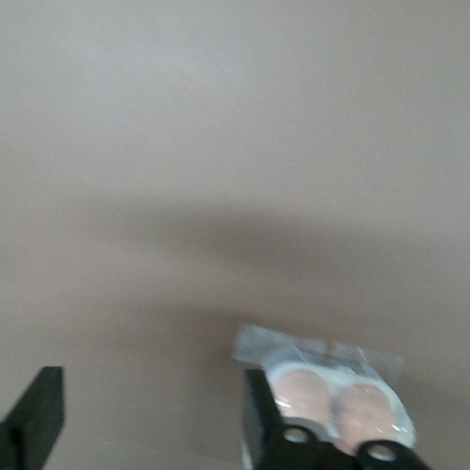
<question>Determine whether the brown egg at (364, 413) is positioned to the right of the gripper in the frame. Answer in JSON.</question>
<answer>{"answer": true}</answer>
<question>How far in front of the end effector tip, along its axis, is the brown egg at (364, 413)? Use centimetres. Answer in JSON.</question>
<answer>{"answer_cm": 13.6}</answer>
